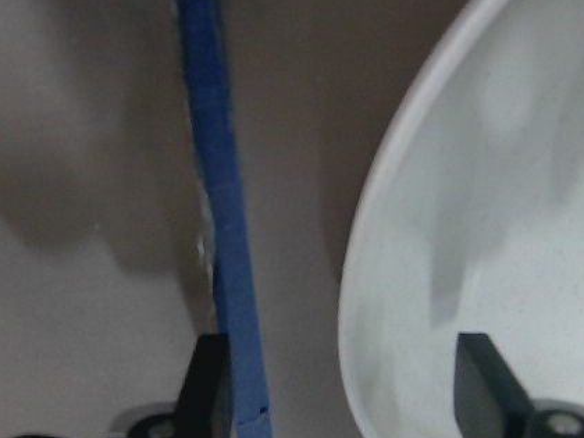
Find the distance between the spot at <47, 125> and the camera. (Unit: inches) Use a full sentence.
From where the picture was taken, the spot at <47, 125> is about 5.0 in away.
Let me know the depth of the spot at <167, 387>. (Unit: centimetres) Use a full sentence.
The camera is separated from the spot at <167, 387> by 17.3 cm.
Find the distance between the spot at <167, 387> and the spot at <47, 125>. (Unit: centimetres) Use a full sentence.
As the crow flies, the spot at <167, 387> to the spot at <47, 125> is 7.9 cm.
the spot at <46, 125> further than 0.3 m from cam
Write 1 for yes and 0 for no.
0
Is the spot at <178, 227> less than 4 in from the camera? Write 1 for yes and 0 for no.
0
